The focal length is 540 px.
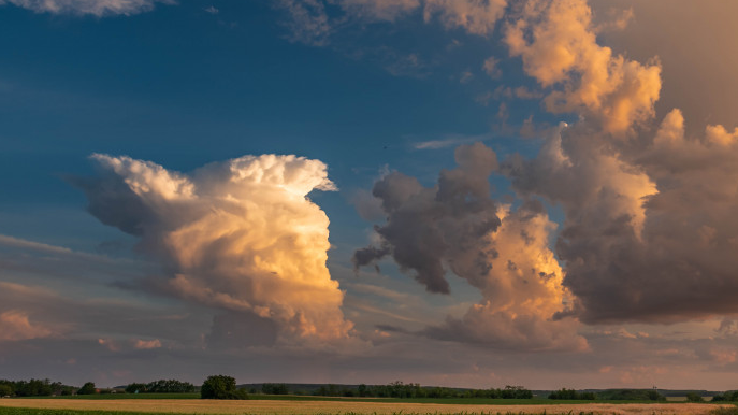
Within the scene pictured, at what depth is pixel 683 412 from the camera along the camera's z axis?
52748 mm

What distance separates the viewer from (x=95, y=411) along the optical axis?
61.0 m

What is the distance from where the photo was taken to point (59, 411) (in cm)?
6099

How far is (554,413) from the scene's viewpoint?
46.6m

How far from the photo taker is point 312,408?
2894 inches

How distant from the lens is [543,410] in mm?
50947

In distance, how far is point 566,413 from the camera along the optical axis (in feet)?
147

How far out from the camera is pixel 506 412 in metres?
50.0
